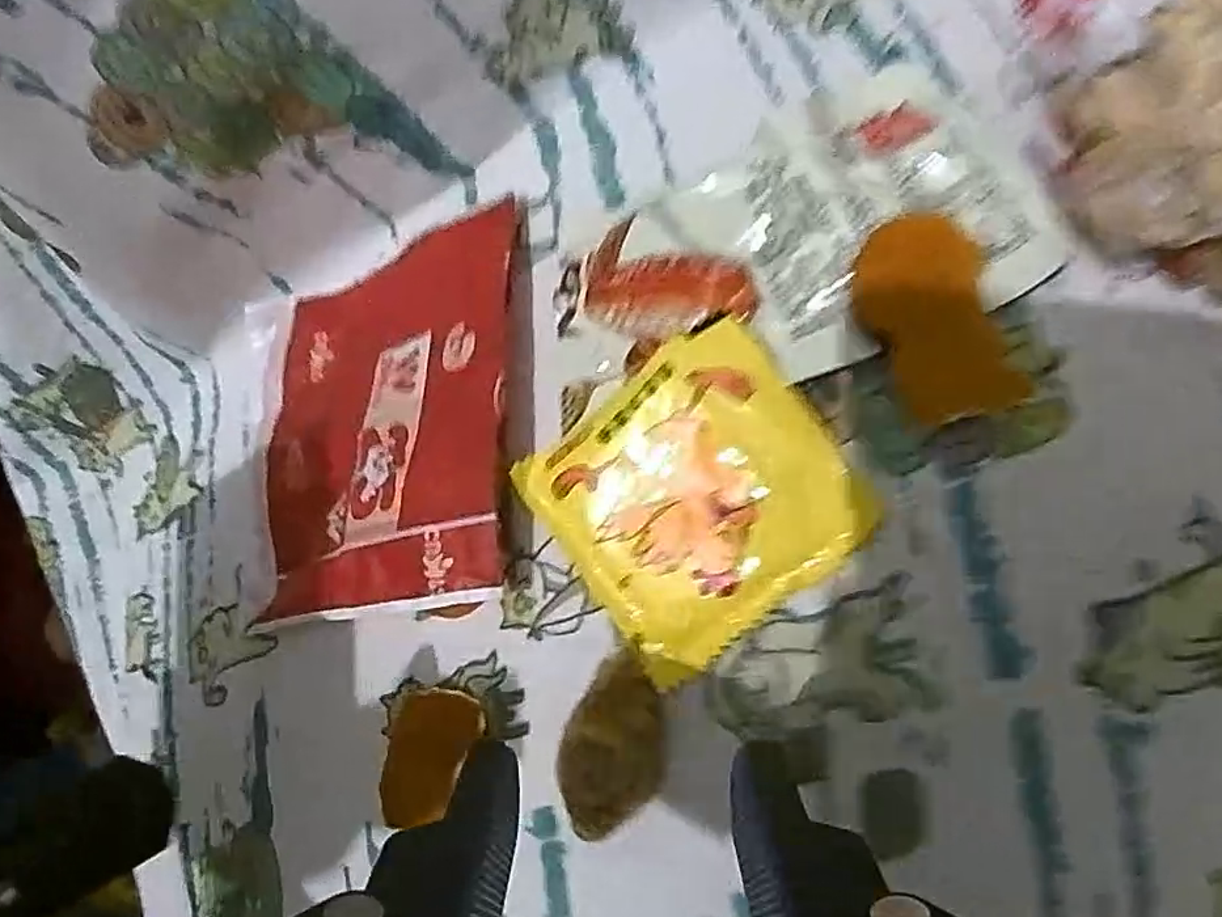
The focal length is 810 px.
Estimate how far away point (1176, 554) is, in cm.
12.3
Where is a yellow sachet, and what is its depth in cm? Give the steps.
Location: (696, 505)
Edge pixels: (583, 582), (815, 408)
Span in the image = √((815 − 583)² + (582 − 408)²) = 290 px
Real span ≈ 6.0 cm
Depth = focal length × real span ÷ span in the image = 810 × 6.0 ÷ 290 = 16.8 cm
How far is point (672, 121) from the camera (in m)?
0.20
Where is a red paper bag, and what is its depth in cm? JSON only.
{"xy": [394, 432], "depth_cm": 20.6}
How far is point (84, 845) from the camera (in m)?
0.11
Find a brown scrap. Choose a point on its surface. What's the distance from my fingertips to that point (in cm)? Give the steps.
Where the fingertips would meet: pixel (628, 775), depth ≈ 12.9 cm
Brown scrap: pixel (611, 753), depth ≈ 15.6 cm
Forward = object depth − fingertip depth = 15.6 − 12.9 = 2.7 cm
Right of the fingertips ≈ -0.3 cm
Down from the fingertips ≈ 0.3 cm
Total distance = √(forward² + right² + down²) = √(2.7² + (-0.3)² + 0.3²) = 2.7 cm
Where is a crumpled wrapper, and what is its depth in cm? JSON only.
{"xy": [1187, 144], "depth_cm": 9.0}
